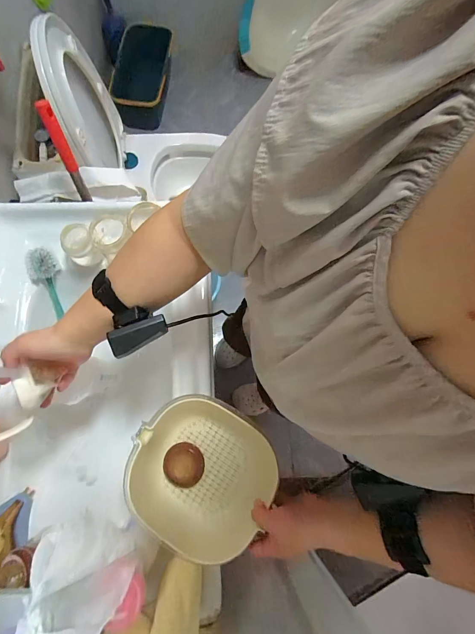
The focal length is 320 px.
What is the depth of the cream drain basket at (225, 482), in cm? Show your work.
Opposite edges: (134, 440), (257, 528)
Real size ~ 23.0 cm
Apparent size = sqrt((257 - 134)**2 + (528 - 440)**2) = 151 px
Depth = focal length * real size / apparent size = 320 * 23.0 / 151 = 48.7 cm
